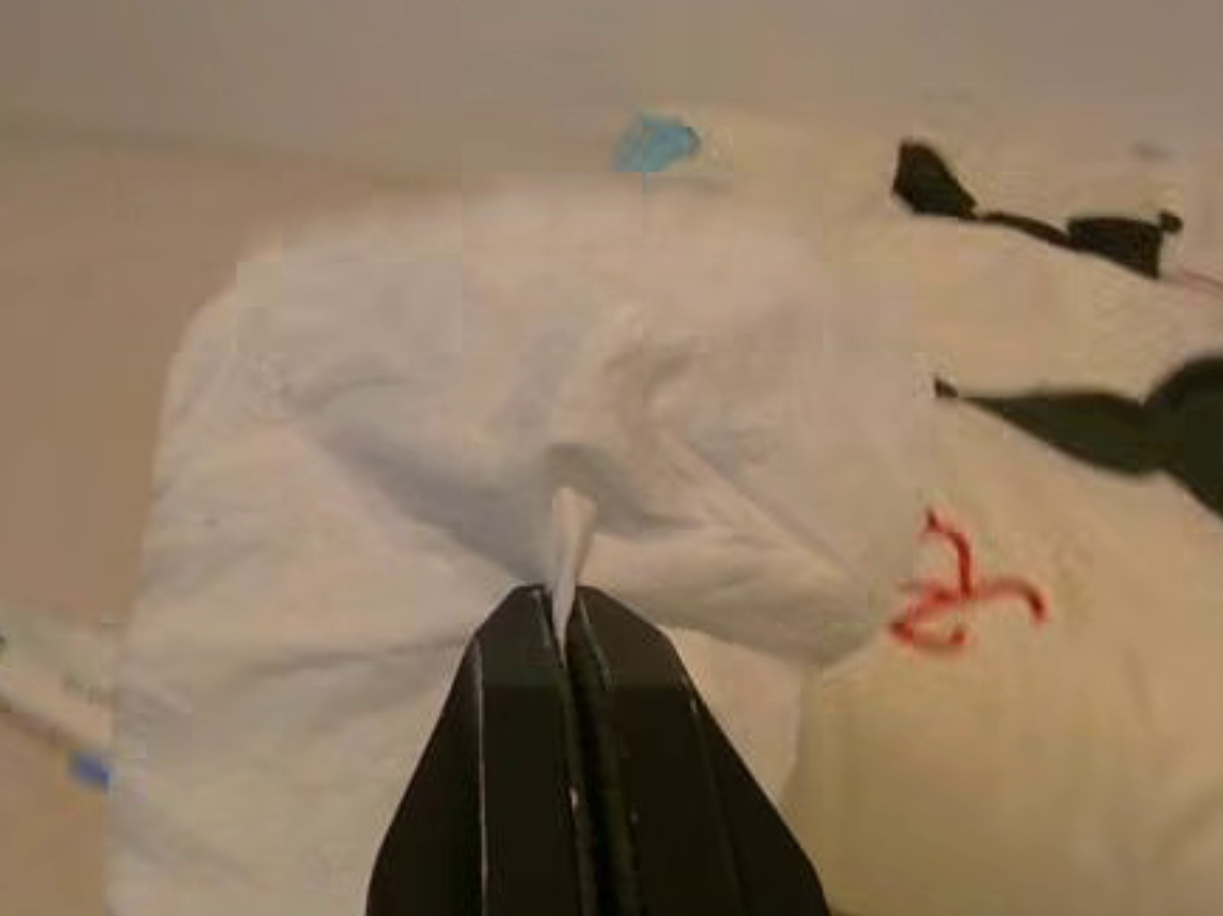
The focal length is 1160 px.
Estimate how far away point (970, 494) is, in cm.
37.6
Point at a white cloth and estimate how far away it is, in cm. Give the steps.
Pixel: (435, 410)
Edge pixels: (145, 554), (891, 595)
Size in the image = sqrt((891 - 145)**2 + (595 - 554)**2) = 747 px
Real size ~ 9.1 cm
Distance from the camera = focal length * real size / size in the image = 1160 * 9.1 / 747 = 14.1 cm
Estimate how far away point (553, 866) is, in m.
0.073
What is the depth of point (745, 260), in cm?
14.8
